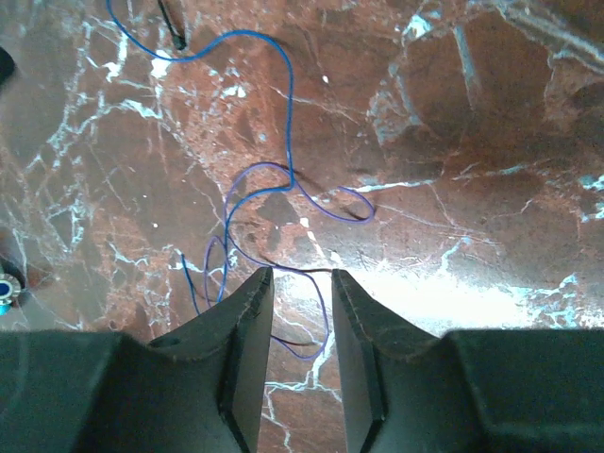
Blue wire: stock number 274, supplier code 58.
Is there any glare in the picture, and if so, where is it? Yes, there is a bright white glare on the surface in the lower right part of the picture.
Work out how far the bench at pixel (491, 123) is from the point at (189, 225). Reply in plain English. About 21.2 cm apart.
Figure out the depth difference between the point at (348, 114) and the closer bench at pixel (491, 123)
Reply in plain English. 3.1 cm behind.
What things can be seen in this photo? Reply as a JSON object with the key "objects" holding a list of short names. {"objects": ["blue wire", "purple wire", "brown marble-patterned surface", "black gripper fingers", "thin black item at the top edge", "dark object with a shiny round part at the left edge"]}
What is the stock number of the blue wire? The blue wire's stock number is 274.
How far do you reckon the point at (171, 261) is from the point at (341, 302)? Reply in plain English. roughly 23.4 cm
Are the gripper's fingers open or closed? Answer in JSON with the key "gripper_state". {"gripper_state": "open"}
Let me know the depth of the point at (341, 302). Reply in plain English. Looks like 10.5 cm.
